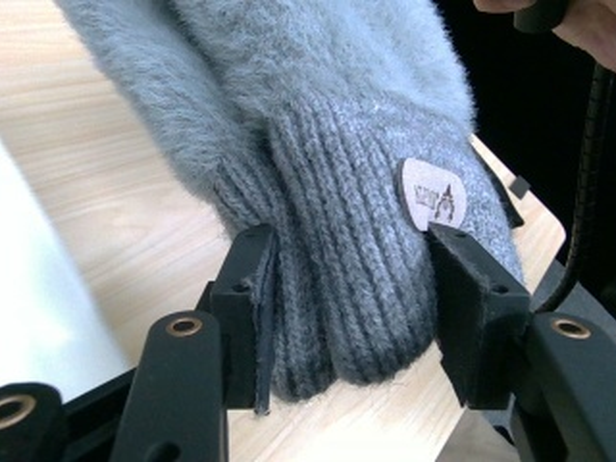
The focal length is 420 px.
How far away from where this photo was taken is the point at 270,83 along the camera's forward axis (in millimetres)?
112

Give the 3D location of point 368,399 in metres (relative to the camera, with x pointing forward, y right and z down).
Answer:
(0.278, 0.040, 0.112)

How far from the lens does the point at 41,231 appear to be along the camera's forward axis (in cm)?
24.6

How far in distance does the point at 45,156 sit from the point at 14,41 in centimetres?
11.2

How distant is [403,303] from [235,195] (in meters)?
0.051

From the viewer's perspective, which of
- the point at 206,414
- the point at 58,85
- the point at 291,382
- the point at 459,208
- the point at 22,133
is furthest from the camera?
the point at 58,85

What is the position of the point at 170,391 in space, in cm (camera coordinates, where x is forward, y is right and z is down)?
(5.4, -1.8, 2.1)

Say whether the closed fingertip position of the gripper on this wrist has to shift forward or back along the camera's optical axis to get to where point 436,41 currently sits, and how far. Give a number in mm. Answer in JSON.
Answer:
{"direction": "forward", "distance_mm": 50}

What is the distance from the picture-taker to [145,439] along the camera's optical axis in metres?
0.047

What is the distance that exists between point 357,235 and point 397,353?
0.027 m

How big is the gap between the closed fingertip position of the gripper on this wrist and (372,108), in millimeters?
42

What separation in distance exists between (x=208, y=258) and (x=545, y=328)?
9.55 inches

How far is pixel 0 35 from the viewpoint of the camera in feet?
1.020

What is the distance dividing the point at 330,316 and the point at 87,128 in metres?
0.279

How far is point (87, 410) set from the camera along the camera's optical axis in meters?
0.064

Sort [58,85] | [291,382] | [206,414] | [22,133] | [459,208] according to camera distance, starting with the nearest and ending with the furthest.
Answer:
1. [206,414]
2. [291,382]
3. [459,208]
4. [22,133]
5. [58,85]

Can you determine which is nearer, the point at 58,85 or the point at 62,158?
the point at 62,158

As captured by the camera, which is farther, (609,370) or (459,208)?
(459,208)

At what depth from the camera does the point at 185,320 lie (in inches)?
2.73

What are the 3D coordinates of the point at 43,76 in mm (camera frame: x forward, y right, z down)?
(307, -194, -114)

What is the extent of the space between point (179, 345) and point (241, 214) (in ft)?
0.168

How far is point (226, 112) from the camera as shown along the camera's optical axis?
0.392 feet

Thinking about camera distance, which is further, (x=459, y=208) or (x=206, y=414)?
(x=459, y=208)

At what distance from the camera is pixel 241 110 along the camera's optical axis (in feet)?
0.382

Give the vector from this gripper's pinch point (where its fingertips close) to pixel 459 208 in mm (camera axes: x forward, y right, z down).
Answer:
(2, 31, -14)

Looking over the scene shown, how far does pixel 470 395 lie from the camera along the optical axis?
7.9cm

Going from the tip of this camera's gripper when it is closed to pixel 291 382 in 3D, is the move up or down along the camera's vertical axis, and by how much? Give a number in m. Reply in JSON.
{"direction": "down", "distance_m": 0.027}
